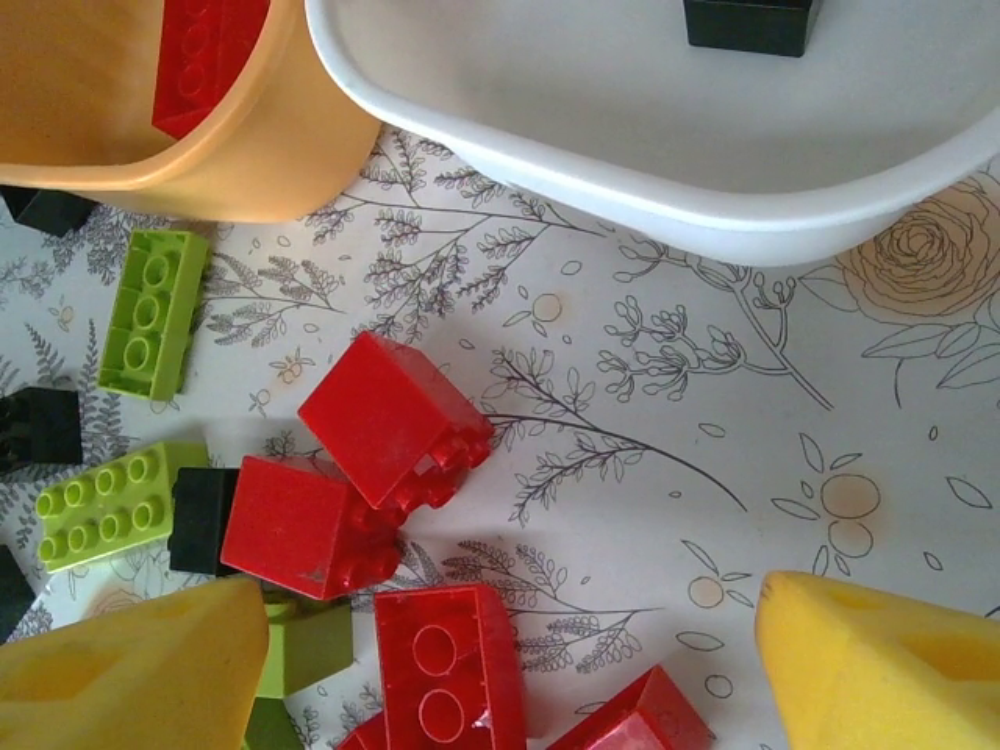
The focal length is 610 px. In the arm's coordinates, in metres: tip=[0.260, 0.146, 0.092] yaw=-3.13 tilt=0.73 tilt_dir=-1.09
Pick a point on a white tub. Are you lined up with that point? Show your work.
White tub: at (627, 172)
Where the gripper would land if it went straight down: (620, 558)
Error right in the image ≈ 0.020 m
Error up in the image ≈ 0.075 m
Image right, in the arm's axes = (cos(yaw), sin(yaw)) = (cos(-3.13), sin(-3.13)) = (-1.000, -0.012)
Image up, in the arm's axes = (-sin(yaw), cos(yaw)) = (0.012, -1.000)
Move = error right × image right + error up × image up = 0.020 × (-1.000, -0.012) + 0.075 × (0.012, -1.000) = (-0.019, -0.075) m
Target = tip + move = (0.260, 0.146) + (-0.019, -0.075) = (0.241, 0.071) m
Length of the move = √((-0.019)² + (-0.075)²) = 0.077 m
Lined up (within 0.02 m)? 0.077 ≥ 0.02, so no
